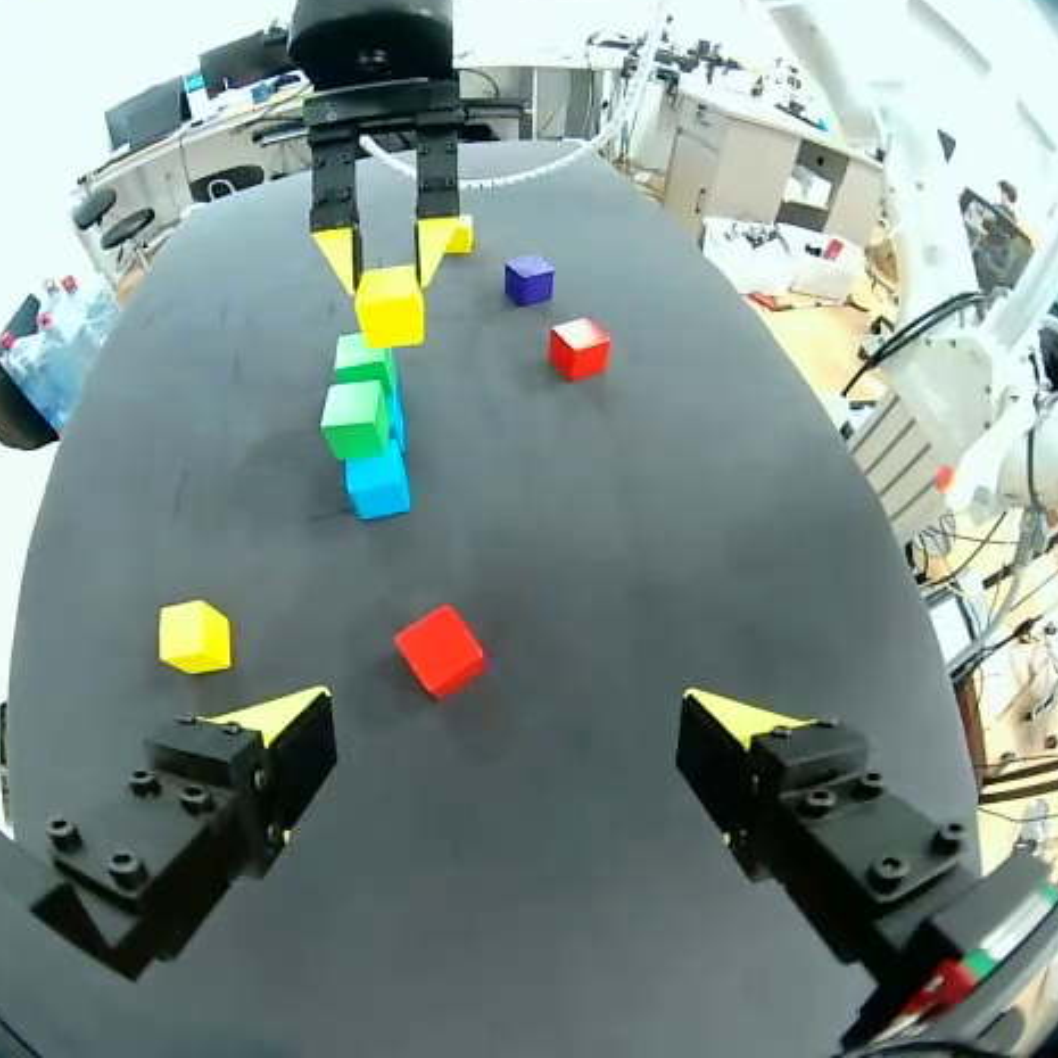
Q1. width of the red cube at 440,647? Reply in plain English.
A1. Maybe 29 mm.

